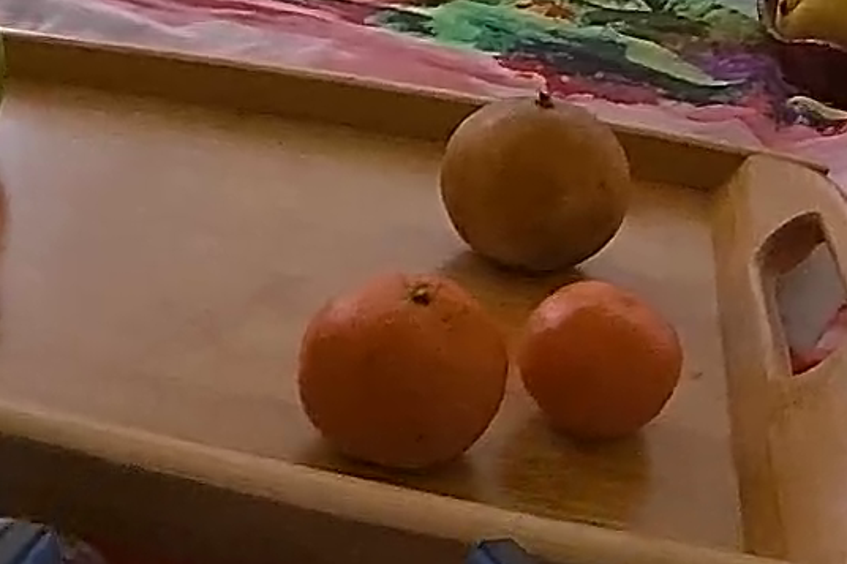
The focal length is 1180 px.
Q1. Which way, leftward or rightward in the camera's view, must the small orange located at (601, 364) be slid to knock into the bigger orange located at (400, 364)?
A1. Leftward

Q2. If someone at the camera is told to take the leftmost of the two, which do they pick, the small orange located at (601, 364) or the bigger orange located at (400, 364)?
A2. The bigger orange

